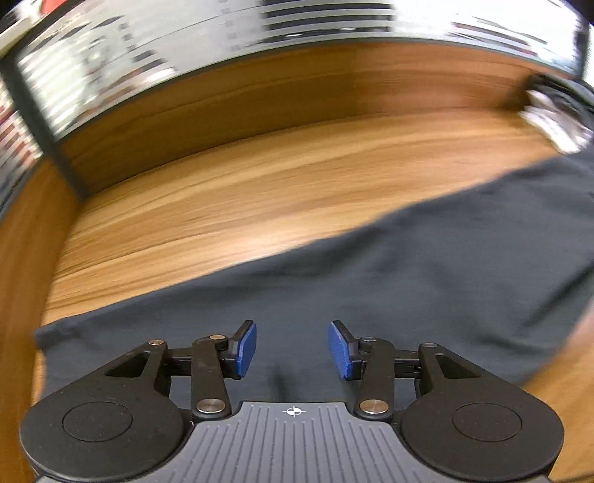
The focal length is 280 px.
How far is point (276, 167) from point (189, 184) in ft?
0.42

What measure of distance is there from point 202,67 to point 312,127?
201mm

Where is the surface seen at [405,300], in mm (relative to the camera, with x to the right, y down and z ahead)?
(96, 38, 219)

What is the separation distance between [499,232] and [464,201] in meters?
0.05

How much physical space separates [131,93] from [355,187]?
1.262ft

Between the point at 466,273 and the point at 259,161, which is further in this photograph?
the point at 259,161

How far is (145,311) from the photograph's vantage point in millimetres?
251

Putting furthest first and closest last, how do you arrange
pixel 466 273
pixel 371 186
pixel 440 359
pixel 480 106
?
pixel 480 106, pixel 371 186, pixel 466 273, pixel 440 359

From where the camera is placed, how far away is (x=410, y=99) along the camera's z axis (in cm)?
40.5

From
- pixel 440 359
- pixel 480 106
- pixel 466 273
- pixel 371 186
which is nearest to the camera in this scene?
pixel 440 359

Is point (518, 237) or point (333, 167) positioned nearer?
point (518, 237)

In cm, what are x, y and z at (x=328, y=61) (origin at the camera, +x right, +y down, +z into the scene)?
(5.8, -30.0, 35.4)

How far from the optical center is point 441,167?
0.31 metres

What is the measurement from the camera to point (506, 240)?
0.746 feet

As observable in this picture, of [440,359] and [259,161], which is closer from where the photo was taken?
[440,359]

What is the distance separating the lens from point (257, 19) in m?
0.30

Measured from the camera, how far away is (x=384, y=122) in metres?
0.40

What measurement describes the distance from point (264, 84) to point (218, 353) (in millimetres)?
406

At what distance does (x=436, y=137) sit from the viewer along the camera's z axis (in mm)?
357

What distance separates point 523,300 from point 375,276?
148mm

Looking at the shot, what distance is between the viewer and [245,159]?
0.38m

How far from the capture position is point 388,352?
90mm

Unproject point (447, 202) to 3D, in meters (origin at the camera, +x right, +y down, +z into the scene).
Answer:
(0.172, -0.057, 0.269)
